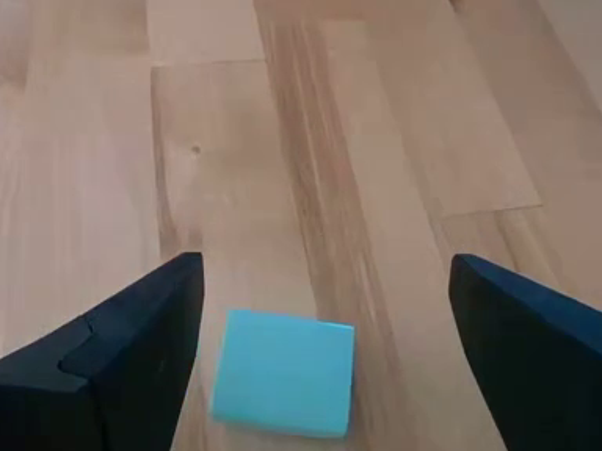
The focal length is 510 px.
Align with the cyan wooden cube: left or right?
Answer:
left
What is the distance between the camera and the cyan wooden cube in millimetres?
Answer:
135 millimetres
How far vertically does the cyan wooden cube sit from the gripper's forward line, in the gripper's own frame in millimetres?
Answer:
down 34 millimetres
